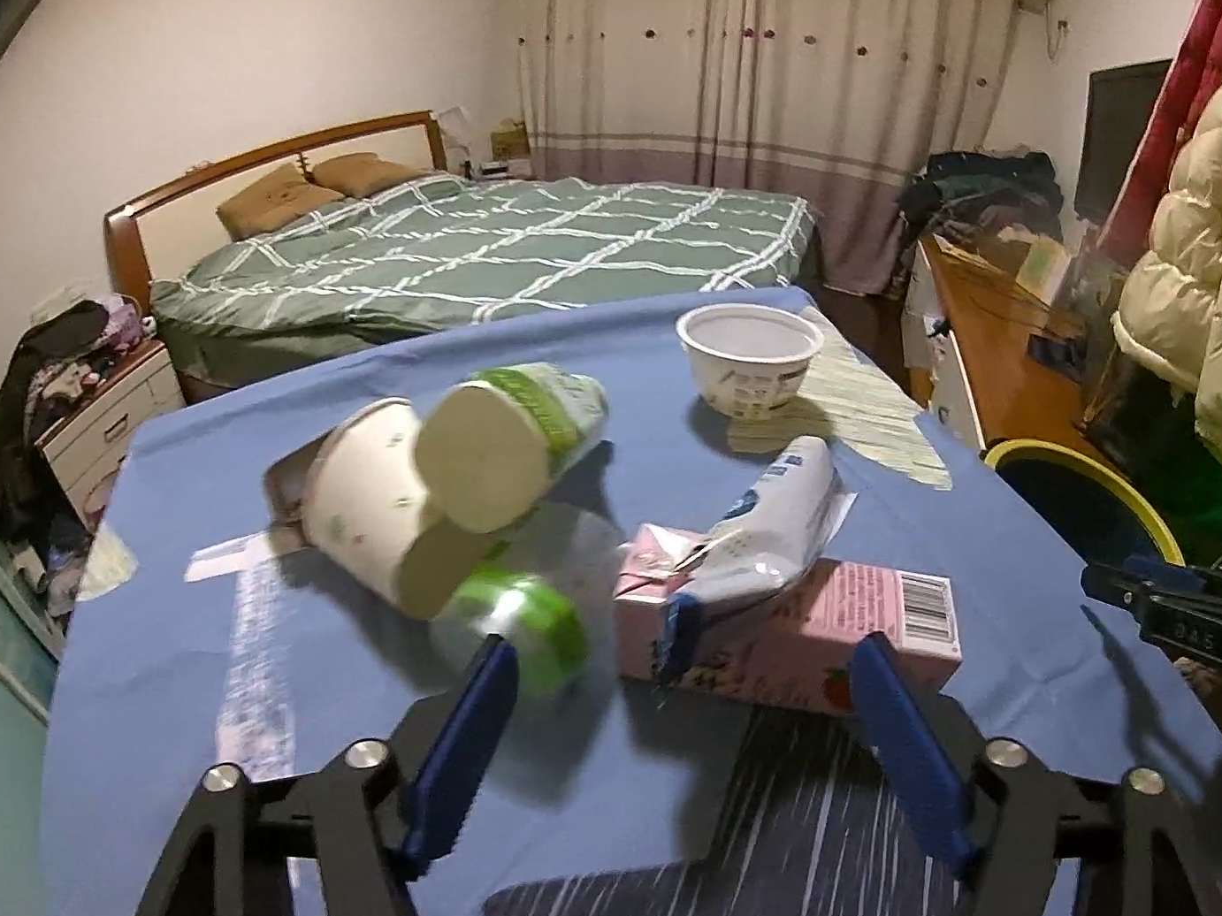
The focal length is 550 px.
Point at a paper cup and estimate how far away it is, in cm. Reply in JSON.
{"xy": [749, 365], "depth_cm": 30.2}
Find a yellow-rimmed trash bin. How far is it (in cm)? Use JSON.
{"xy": [1092, 509], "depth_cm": 43.6}
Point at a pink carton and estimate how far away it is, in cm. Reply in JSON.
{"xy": [793, 660], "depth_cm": 17.5}
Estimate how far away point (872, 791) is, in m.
0.169
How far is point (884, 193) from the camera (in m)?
2.371
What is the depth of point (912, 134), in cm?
213.9
